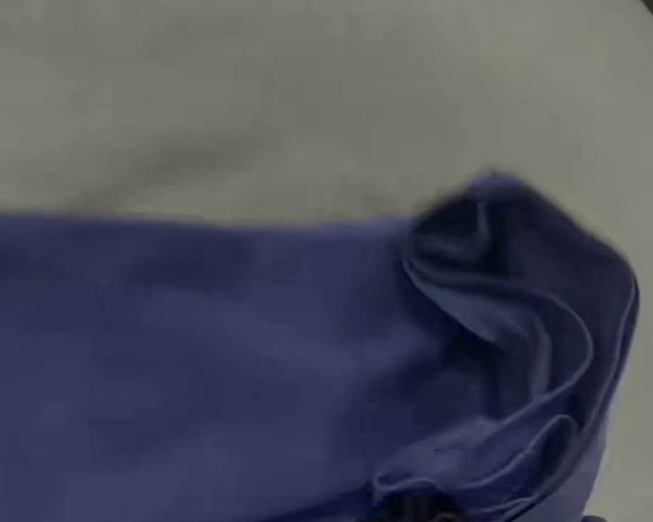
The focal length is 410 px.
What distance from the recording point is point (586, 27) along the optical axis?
0.393 meters

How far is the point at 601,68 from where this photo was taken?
1.155 ft

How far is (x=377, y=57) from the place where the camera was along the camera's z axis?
242 mm

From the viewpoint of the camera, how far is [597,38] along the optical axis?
1.283 feet

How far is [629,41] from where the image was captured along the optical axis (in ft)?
1.483

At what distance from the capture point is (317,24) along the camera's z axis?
23.9 centimetres
